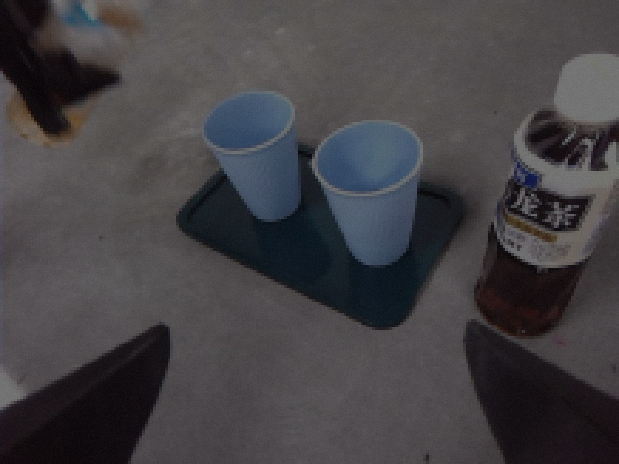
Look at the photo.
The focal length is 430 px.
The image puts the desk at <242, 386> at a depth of 35.3 cm.
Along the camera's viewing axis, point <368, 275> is 39.1 cm out.
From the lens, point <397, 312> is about 36.1 cm away.
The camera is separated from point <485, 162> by 45.4 cm.
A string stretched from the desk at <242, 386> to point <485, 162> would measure 32.2 cm.
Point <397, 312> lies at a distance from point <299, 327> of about 8.4 cm.
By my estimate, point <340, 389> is 33.7 cm from the camera.
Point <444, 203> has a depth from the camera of 42.9 cm.
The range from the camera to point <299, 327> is 37.5 cm.
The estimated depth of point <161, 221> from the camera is 48.3 cm.
